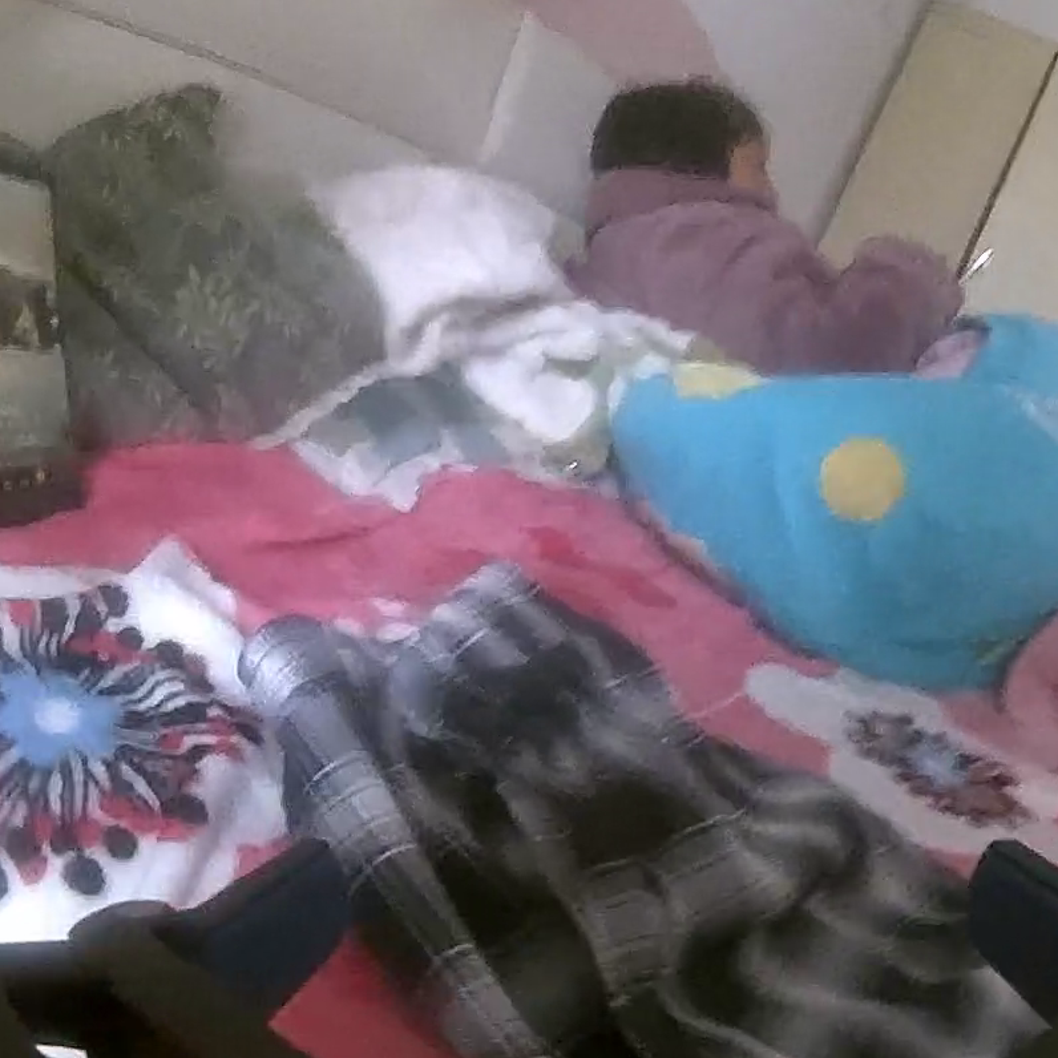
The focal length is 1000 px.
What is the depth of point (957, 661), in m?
0.669
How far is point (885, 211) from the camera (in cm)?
218.9
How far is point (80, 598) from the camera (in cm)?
29.6
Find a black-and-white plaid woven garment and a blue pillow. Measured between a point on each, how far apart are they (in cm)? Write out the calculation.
Black-and-white plaid woven garment: pixel (616, 907), depth ≈ 24.0 cm
Blue pillow: pixel (903, 523), depth ≈ 63.2 cm
Gap in the image plane ≈ 21.5 cm
Depth gap = 63.2 − 24.0 = 39.2 cm
Distance = √(gap in the image plane² + depth gap²) = √(21.5² + 39.2²) = 44.7 cm
